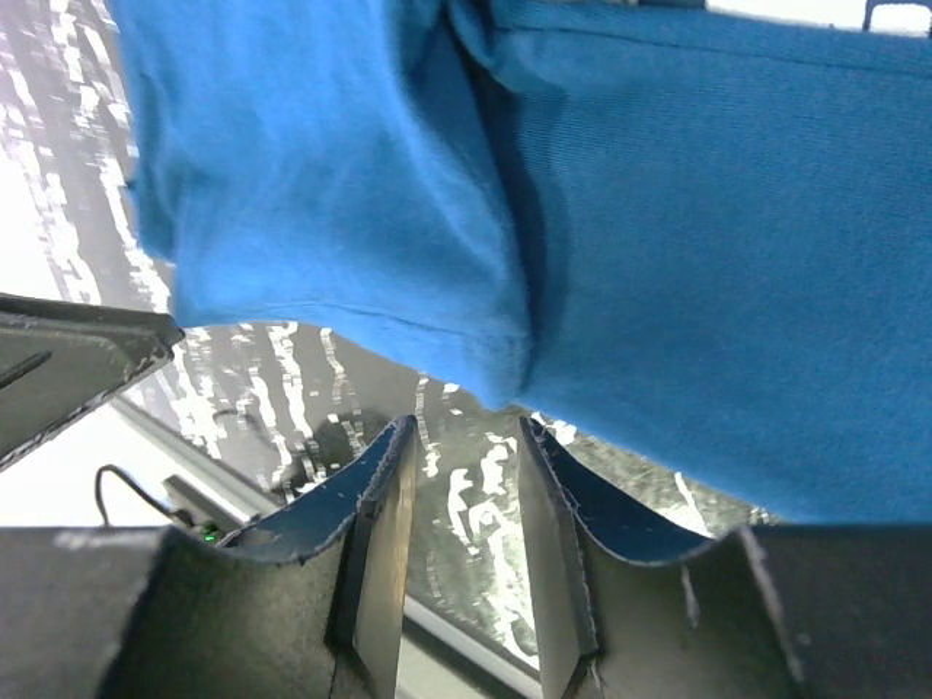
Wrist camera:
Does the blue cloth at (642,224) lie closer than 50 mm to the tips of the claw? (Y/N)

N.

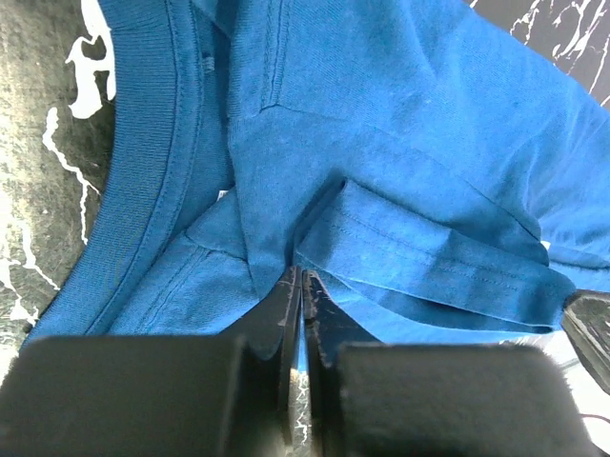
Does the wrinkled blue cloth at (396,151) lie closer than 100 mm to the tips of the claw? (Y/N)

Y.

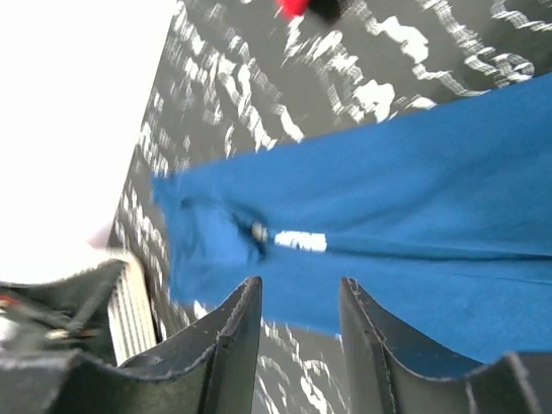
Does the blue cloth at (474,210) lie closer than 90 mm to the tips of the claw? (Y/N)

N.

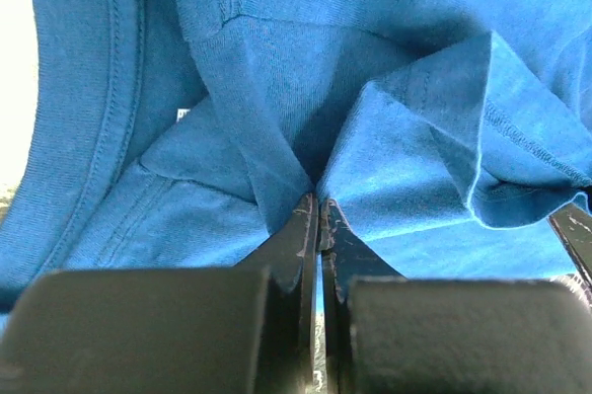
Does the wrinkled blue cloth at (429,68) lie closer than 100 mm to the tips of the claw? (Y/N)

Y.

